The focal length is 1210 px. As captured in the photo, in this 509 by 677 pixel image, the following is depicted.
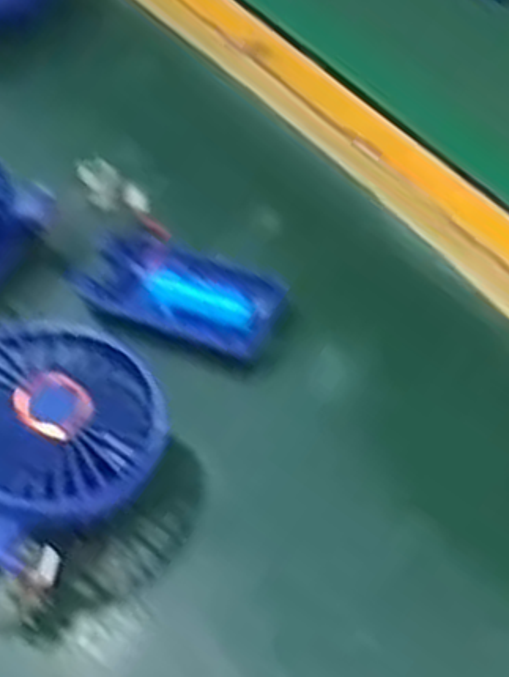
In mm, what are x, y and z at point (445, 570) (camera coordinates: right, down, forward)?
(78, 95, 485)

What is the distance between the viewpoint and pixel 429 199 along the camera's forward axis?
0.607 metres

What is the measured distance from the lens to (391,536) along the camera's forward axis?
1.631 ft

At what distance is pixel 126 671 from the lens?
18.67 inches

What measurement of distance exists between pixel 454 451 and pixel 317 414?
6.4cm

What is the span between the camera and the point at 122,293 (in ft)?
1.866

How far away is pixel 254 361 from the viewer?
0.551m

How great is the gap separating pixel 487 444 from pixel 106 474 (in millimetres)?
161

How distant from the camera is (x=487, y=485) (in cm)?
50.1

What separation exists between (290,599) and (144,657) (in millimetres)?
62

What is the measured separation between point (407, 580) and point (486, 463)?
61 mm

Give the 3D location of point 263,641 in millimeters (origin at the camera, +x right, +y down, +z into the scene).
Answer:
(4, 121, 477)

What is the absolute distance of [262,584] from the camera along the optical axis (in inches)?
19.35

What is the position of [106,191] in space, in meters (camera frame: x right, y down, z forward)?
(-0.071, -0.071, 0.598)

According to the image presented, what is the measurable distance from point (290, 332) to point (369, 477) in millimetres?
83

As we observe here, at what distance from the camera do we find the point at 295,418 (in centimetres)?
53.5

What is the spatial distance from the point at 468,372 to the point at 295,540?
0.109 metres

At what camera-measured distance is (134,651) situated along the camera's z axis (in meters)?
0.479
